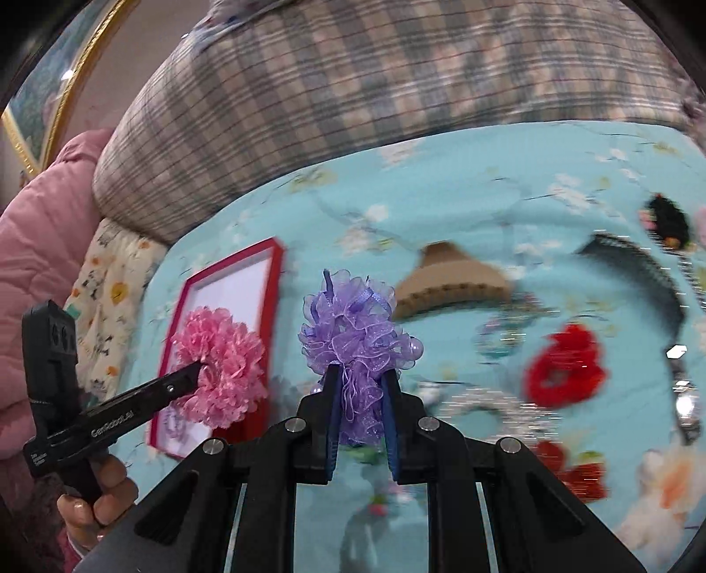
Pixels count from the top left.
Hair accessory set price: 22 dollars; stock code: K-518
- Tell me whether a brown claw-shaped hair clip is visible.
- Yes, a brown claw-shaped hair clip is visible.
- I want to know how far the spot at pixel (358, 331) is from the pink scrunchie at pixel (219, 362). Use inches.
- approximately 4.6 in
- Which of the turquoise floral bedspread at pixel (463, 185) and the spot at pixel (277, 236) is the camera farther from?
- the spot at pixel (277, 236)
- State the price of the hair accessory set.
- 22 dollars
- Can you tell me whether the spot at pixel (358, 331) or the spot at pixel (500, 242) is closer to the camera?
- the spot at pixel (358, 331)
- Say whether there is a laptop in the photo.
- No, there is no laptop in the photo.
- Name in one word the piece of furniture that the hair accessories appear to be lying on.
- Bed
